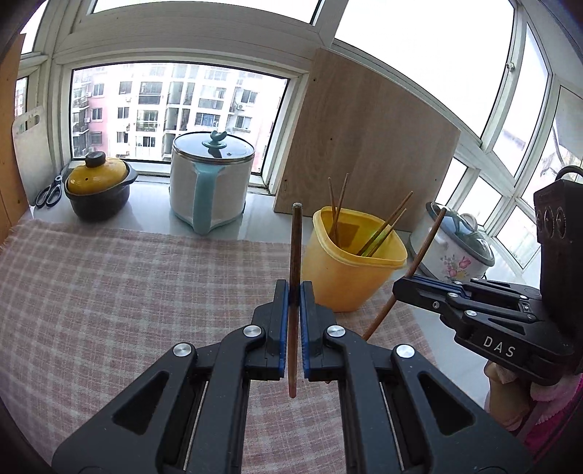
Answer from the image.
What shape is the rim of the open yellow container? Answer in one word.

Round

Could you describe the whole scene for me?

A table covered with a fine checked cloth stands in front of large windows, with pale apartment buildings visible outside. Several pots and a yellow container holding sticks are lined up towards the back. A black gripper reaches in from the bottom and a black mechanical arm or tool comes in from the right.

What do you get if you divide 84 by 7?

84 divided by 7 is 12.

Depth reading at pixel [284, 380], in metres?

Approx. 0.245 m

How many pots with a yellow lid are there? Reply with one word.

One

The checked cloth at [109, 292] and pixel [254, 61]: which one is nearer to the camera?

The checked cloth at [109, 292]

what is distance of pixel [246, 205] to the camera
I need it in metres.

Approx. 0.536 m

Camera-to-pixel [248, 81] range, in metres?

Approx. 0.459 m

